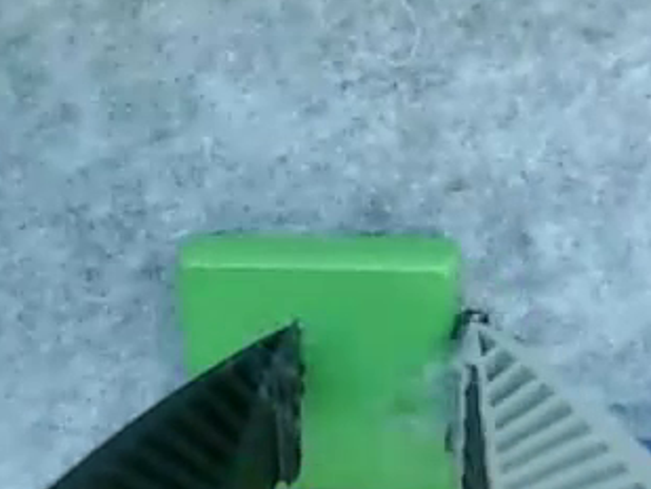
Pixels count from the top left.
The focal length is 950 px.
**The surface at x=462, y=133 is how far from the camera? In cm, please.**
Approximately 11.4 centimetres

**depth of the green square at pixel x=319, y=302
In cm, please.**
Approximately 11.6 centimetres

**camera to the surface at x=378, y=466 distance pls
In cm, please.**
Approximately 12.5 centimetres

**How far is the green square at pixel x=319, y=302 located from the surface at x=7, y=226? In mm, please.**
Approximately 41 millimetres

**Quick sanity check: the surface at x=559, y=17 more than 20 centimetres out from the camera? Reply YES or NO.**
NO

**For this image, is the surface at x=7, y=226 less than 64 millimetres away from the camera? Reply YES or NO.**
NO

